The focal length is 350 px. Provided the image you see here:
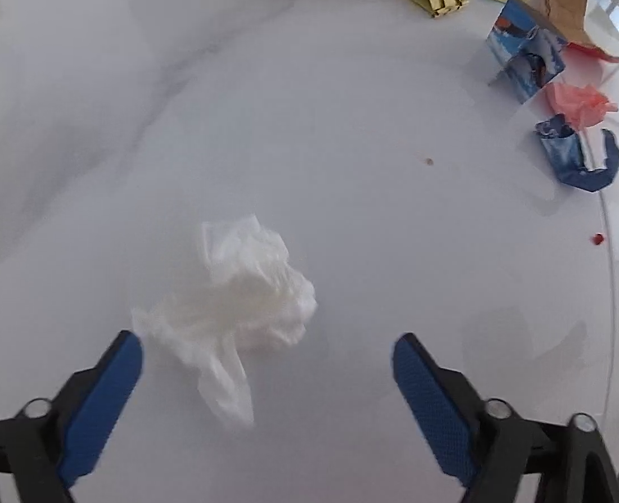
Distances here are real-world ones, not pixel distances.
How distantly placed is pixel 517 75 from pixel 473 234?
13.3 centimetres

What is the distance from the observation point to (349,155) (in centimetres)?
17.3

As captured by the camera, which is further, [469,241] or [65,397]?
[469,241]

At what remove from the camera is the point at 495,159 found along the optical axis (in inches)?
7.19

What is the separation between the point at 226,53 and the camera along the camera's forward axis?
182mm

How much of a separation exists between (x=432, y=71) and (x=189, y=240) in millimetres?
181

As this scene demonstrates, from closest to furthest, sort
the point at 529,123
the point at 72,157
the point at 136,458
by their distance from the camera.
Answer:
the point at 136,458, the point at 72,157, the point at 529,123

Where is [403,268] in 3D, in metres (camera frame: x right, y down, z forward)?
(0.046, 0.008, 0.163)

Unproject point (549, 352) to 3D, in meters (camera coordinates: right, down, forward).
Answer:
(0.145, 0.059, 0.162)

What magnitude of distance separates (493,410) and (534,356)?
12.3 centimetres

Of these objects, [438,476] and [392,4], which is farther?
[392,4]

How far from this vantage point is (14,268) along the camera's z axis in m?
0.14

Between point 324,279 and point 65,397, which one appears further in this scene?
point 324,279

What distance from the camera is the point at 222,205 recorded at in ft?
0.53

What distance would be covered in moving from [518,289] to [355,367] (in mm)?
103

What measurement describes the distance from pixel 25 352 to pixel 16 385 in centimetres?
2.2

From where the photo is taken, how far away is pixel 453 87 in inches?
7.53

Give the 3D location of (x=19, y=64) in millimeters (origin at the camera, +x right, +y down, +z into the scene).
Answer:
(-225, -153, 170)

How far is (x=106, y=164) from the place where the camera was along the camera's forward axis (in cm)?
16.1

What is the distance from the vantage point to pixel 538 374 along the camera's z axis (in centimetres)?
15.9

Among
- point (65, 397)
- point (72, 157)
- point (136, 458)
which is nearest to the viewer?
point (65, 397)

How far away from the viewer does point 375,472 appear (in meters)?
0.14

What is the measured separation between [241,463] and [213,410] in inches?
1.17
